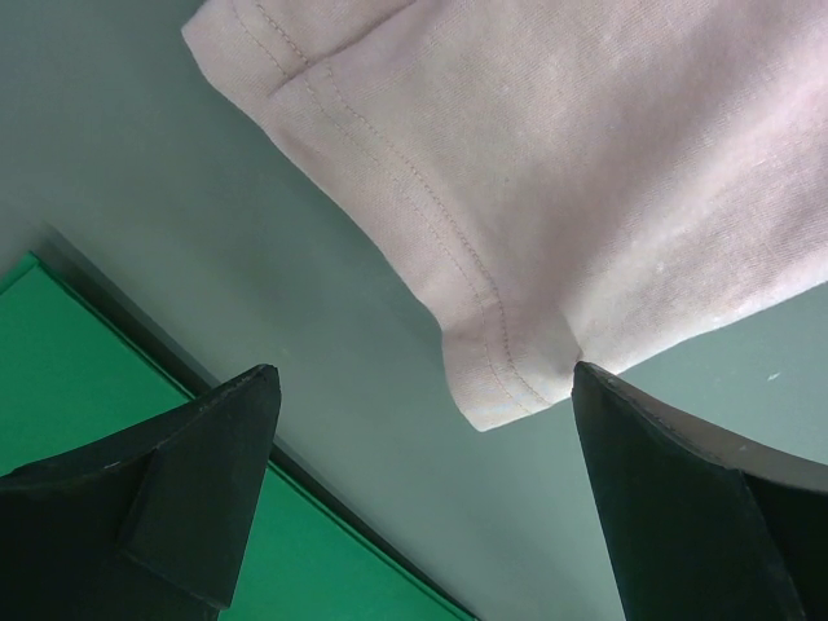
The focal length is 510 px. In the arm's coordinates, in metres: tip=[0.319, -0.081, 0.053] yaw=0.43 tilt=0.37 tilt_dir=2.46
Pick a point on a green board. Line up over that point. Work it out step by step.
Green board: pixel (75, 382)
Spot straight below the gripper: (438, 328)
Error right in the picture ≈ -0.145 m
Error up in the picture ≈ -0.033 m
Picture right, in the arm's axes = (cos(yaw), sin(yaw)) = (cos(0.43), sin(0.43)) = (0.909, 0.417)
Picture up, in the arm's axes = (-sin(yaw), cos(yaw)) = (-0.417, 0.909)
Move = error right × picture right + error up × picture up = -0.145 × (0.909, 0.417) + (-0.033) × (-0.417, 0.909) = (-0.118, -0.090) m
Target = tip + move = (0.319, -0.081) + (-0.118, -0.090) = (0.201, -0.171) m
Length of the move = √((-0.118)² + (-0.090)²) = 0.148 m
Already lined up (within 0.02 m)? 0.148 ≥ 0.02, so no
